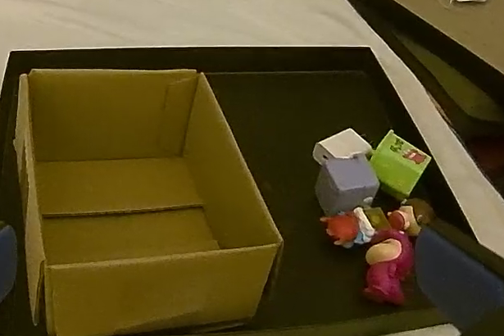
Could a parallel gripper set to 2.7 in close around the green cube at (401, 162)? yep
Which has more distance from the camera: the green cube at (401, 162) or the framed board? framed board
Which is closest to the camera between the black tray and the purple-grey cube at (347, 183)? purple-grey cube
